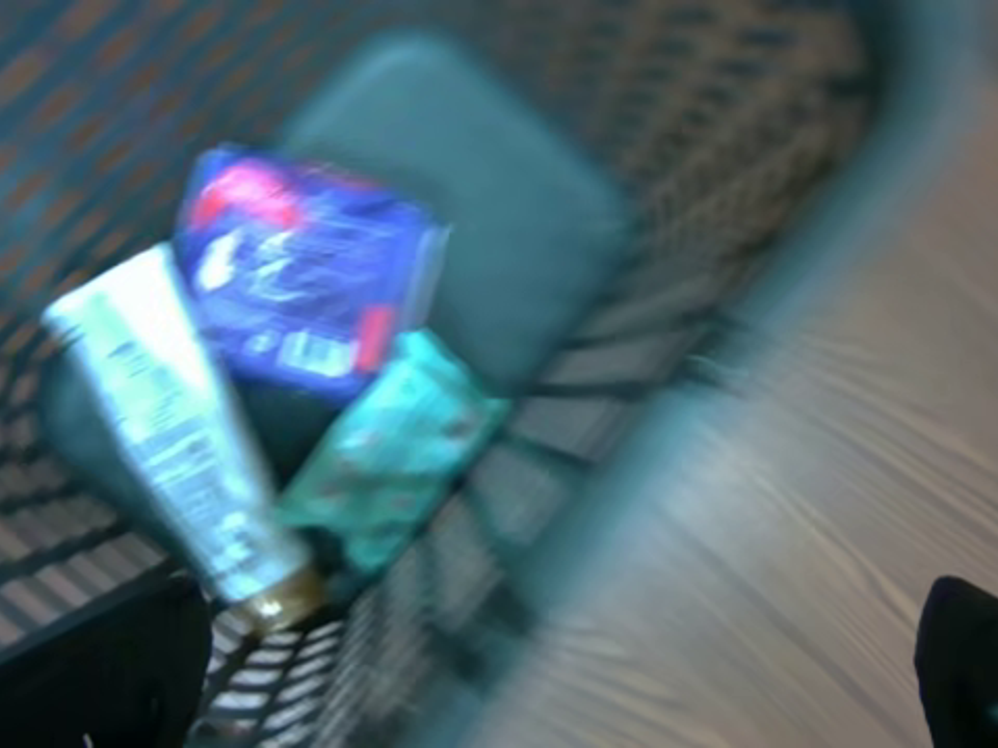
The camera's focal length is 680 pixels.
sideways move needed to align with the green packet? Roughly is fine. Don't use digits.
Eight centimetres to the left.
